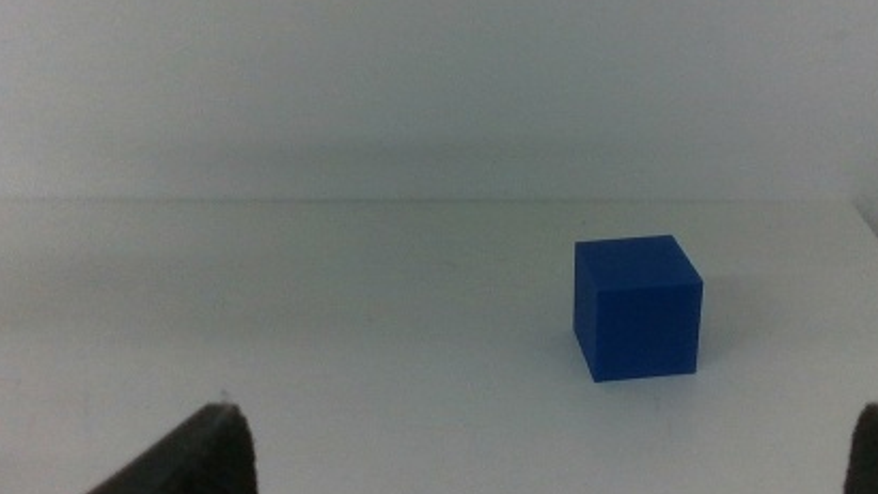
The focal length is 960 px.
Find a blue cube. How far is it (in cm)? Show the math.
Position in the image: (639, 306)
Endpoints: (633, 237), (643, 378)
Size in the image = √((643 − 633)² + (378 − 237)²) = 141 px
True size ≈ 6.8 cm
Distance from the camera = focal length × true size ÷ size in the image = 960 × 6.8 ÷ 141 = 46.3 cm
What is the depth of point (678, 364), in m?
0.460
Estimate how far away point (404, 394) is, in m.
0.453
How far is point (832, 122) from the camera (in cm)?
62.1
